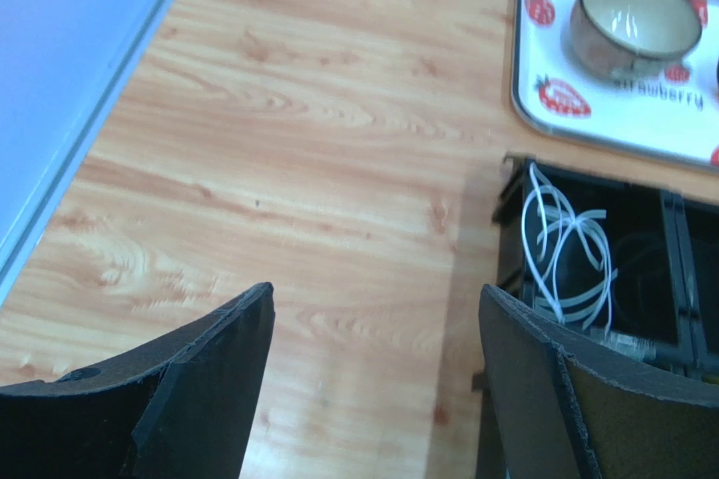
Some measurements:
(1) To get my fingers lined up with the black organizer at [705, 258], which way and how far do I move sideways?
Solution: Right: 312 mm
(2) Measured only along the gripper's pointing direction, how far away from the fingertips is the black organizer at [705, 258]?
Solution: 173 mm
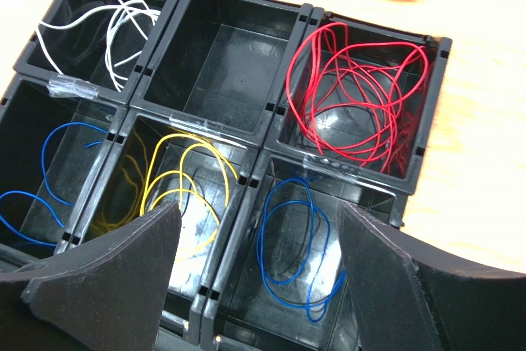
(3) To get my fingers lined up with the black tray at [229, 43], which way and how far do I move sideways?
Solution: Left: 34 mm
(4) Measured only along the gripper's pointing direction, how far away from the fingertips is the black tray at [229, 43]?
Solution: 265 mm
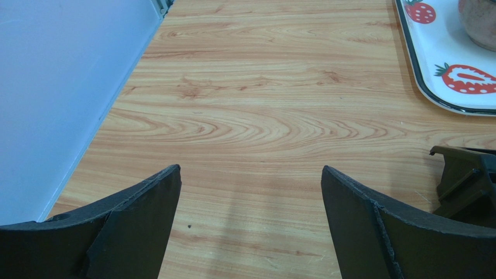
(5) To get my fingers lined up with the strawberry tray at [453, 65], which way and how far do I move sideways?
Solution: Right: 237 mm
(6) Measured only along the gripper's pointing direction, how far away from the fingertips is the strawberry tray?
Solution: 178 mm
